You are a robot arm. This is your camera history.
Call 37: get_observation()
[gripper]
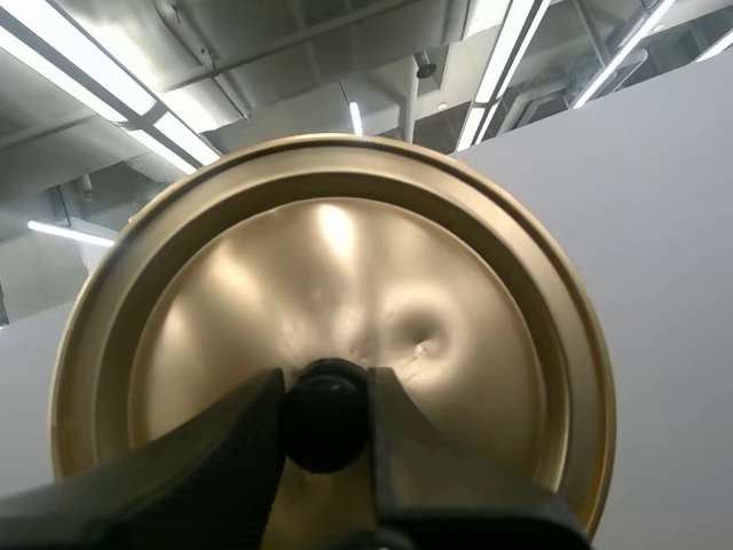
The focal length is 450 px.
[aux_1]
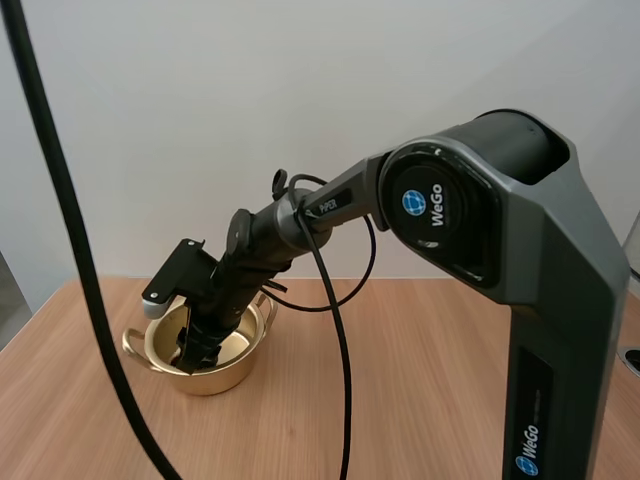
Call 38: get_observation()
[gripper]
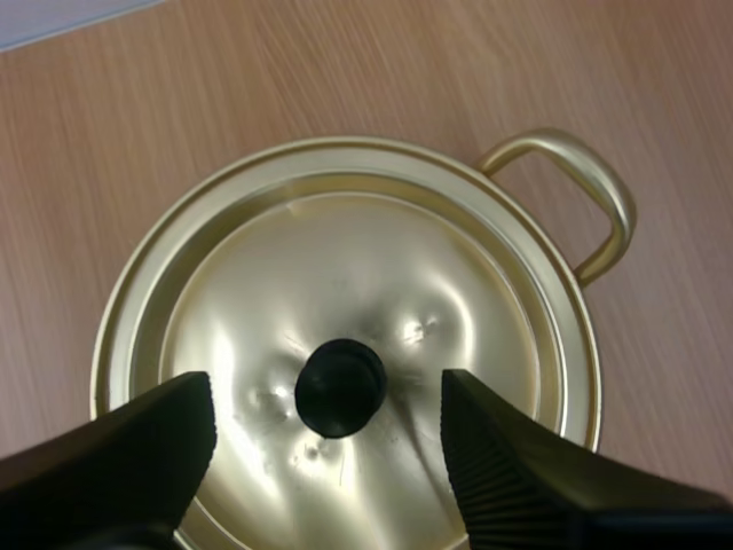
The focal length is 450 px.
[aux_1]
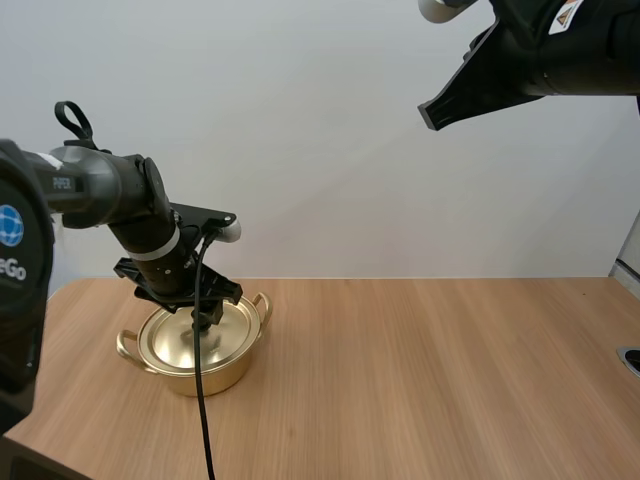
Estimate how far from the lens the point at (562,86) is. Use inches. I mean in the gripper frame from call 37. around 124.6 inches
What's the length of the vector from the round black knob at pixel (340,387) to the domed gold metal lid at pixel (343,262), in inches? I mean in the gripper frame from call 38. around 1.8 inches
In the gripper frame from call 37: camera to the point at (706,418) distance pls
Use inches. around 16.9 inches
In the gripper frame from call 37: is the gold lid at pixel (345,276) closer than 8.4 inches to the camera yep
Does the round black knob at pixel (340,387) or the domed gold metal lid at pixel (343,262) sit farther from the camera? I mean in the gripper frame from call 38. the domed gold metal lid
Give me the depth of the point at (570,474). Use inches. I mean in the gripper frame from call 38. around 2.4 inches
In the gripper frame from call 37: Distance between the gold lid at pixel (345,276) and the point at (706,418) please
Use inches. around 18.1 inches
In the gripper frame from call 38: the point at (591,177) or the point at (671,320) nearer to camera the point at (591,177)
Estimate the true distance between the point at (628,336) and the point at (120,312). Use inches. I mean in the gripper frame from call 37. around 17.5 inches
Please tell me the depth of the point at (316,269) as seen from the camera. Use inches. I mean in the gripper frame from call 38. around 6.2 inches
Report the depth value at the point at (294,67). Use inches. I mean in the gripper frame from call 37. around 76.4 inches
